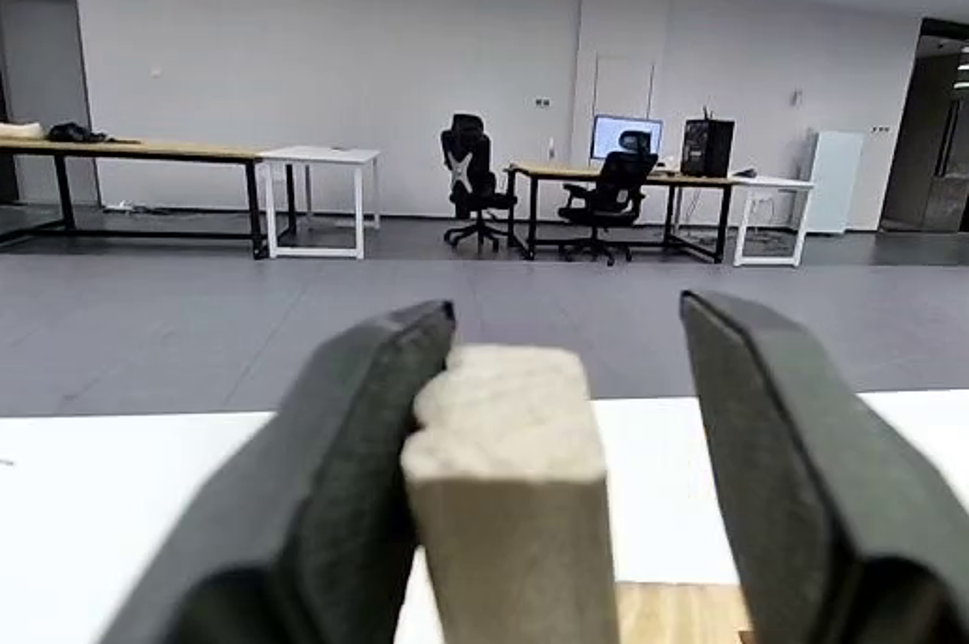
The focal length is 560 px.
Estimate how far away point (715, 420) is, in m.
0.087
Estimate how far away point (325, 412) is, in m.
0.063
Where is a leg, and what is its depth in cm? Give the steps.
Position in the image: (512, 562)
Opposite edges: (420, 536), (609, 521)
Apparent span = sqrt((609 - 420)^2 + (536 - 521)^2) = 190 px
Physical span ≈ 2.4 cm
Depth = focal length * physical span / apparent span = 560 * 2.4 / 190 = 7.1 cm
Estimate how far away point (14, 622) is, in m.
0.293
